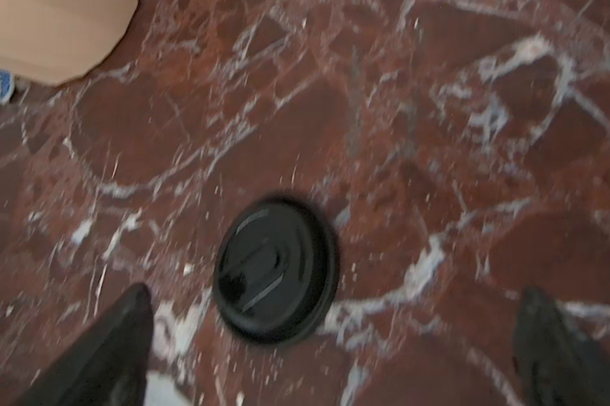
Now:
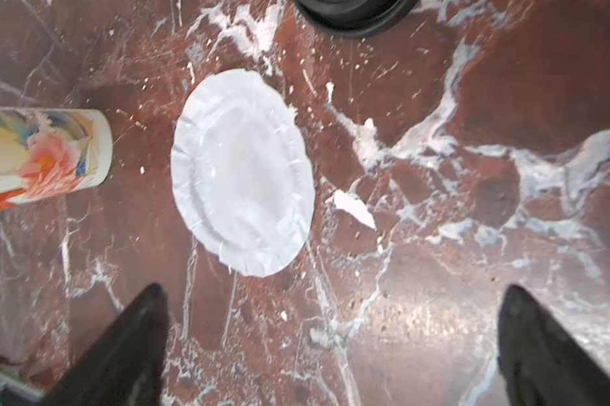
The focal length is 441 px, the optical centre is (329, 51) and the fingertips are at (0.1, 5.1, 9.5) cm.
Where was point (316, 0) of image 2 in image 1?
[240, 315]
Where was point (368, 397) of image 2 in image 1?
out of view
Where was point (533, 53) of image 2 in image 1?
[407, 382]
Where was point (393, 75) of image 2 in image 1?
[297, 392]
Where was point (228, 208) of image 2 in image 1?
out of view
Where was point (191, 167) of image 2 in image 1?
out of view
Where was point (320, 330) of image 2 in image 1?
out of view
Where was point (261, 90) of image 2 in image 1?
[170, 400]
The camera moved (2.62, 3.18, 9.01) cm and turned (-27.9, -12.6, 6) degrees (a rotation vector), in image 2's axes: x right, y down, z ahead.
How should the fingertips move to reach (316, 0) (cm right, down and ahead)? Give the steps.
In image 1: (240, 315)
Lens distortion: small, but non-square pixels can throw off triangulation
Estimated depth ≈ 22.6 cm
Right of the camera ≈ -0.7 cm
Down from the camera ≈ -2.4 cm
From the fingertips = (right, down, depth) - fingertips = (-0.7, -2.4, 22.6) - (0.1, 5.1, 9.5) = (-0.8, -7.5, 13.1) cm
Would closing now pinch that exact spot? no
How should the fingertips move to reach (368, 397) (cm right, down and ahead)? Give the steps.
In image 1: out of view, so can't triangulate
Estimated depth ≈ 21.9 cm
Right of the camera ≈ 2.0 cm
Down from the camera ≈ 16.1 cm
From the fingertips = (right, down, depth) - fingertips = (2.0, 16.1, 21.9) - (0.1, 5.1, 9.5) = (1.9, 11.0, 12.4) cm
Would closing now pinch that exact spot? no
